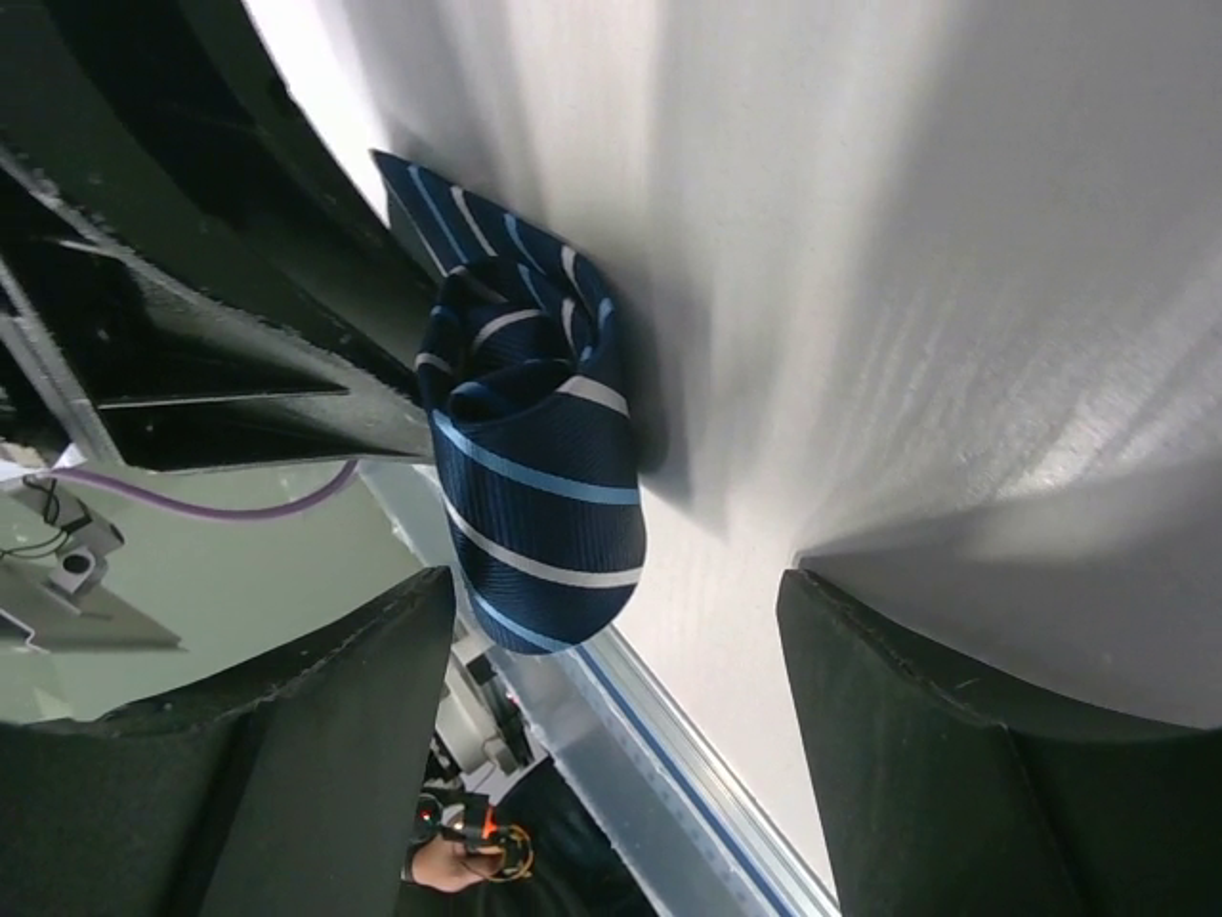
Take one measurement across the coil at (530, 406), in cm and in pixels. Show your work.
Physical size ≈ 10.9 cm
Edges: (491, 201), (576, 644)
Apparent size = √((576 - 491)² + (644 - 201)²) = 451 px
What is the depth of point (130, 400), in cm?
15.5
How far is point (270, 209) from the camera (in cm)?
14.9
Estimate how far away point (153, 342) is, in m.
0.156
